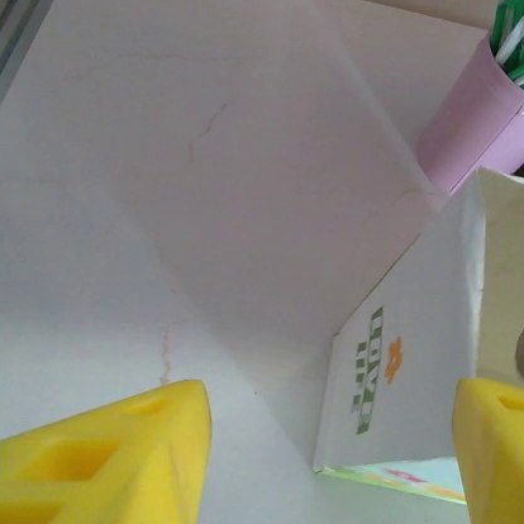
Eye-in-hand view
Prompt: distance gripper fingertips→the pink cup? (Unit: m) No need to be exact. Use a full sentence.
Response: The separation between the fingertips and the pink cup measures 0.40m.

